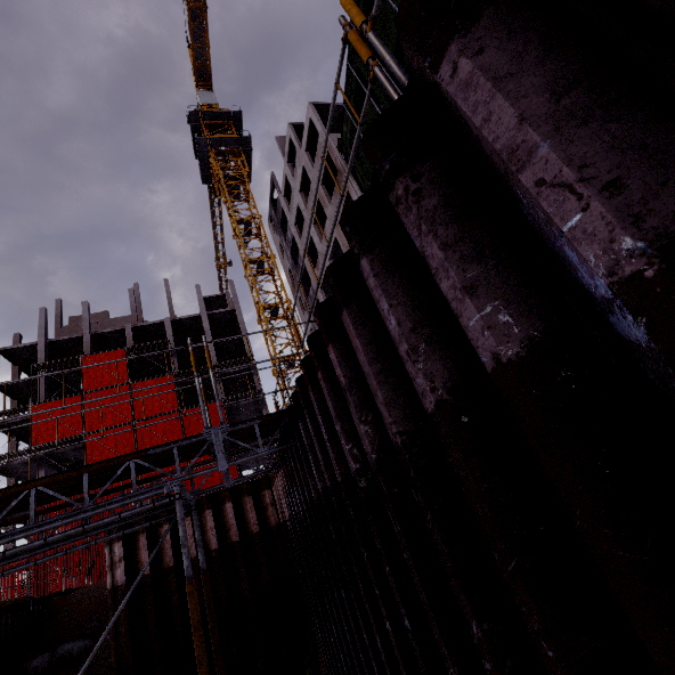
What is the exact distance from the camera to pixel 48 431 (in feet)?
105

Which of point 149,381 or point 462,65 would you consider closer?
point 462,65

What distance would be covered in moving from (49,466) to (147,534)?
120 feet

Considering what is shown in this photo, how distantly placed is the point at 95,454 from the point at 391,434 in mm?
38003

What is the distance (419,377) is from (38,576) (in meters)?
40.6

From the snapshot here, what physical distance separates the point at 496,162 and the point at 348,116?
12.6 feet

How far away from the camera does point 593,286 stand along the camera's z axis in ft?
3.06

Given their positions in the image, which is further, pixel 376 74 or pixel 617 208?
pixel 376 74

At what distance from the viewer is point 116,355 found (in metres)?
36.5

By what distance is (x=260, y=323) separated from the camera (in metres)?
31.7

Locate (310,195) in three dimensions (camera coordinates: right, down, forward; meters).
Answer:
(-2.23, -11.66, 29.76)

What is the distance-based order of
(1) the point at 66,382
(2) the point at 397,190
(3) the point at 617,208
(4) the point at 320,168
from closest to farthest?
(3) the point at 617,208 < (2) the point at 397,190 < (4) the point at 320,168 < (1) the point at 66,382

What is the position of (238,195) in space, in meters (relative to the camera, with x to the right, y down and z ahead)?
(-10.37, -14.86, 37.90)

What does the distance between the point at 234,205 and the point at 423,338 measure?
36.8 meters

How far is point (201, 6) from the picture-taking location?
3663 centimetres

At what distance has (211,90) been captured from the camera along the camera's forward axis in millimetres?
43684

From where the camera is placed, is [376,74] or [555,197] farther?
[376,74]

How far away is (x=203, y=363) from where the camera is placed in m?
44.3

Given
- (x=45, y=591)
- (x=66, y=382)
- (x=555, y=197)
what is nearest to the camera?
(x=555, y=197)

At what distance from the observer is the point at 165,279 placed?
2093 inches

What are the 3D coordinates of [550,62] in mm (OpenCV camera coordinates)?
(552, -716, 936)

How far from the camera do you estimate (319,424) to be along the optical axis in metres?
3.94

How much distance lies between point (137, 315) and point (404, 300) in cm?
5109
